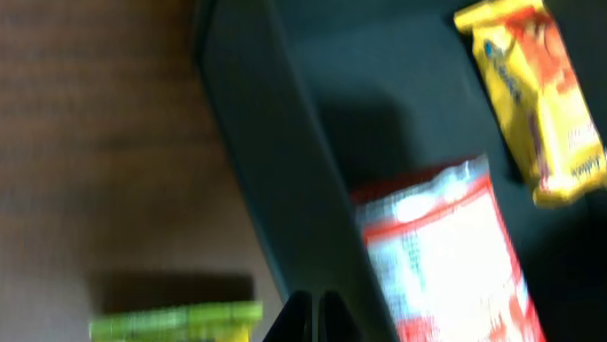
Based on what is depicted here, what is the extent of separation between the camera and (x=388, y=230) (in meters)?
0.106

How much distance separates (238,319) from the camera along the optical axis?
0.136m

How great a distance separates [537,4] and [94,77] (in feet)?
0.692

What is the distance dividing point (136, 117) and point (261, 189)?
5.8 centimetres

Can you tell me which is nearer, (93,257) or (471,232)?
(471,232)

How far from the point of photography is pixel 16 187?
12.9 cm

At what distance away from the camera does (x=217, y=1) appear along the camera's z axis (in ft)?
0.334

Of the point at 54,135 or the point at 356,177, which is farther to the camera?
the point at 356,177

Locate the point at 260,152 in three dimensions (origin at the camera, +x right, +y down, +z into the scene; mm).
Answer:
(-13, -6, 116)

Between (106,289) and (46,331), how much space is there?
0.022 meters

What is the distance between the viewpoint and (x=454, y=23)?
200 millimetres

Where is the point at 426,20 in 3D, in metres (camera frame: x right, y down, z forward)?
(0.065, -0.080, 0.196)

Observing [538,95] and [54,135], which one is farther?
[538,95]

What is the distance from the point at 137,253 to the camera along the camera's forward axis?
0.139 metres

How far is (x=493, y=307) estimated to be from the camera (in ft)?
0.351

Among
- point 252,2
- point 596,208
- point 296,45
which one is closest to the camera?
point 252,2

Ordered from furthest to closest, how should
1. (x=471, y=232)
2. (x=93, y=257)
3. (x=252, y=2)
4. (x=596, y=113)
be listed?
(x=596, y=113), (x=93, y=257), (x=471, y=232), (x=252, y=2)

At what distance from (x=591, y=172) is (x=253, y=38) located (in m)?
0.187

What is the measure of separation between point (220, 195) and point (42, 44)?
83 millimetres

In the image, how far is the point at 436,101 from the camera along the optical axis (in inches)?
7.61

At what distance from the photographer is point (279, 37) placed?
0.265 ft

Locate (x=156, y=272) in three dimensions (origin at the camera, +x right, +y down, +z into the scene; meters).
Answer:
(-0.055, 0.038, 0.140)

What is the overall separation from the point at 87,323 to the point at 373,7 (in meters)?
0.167
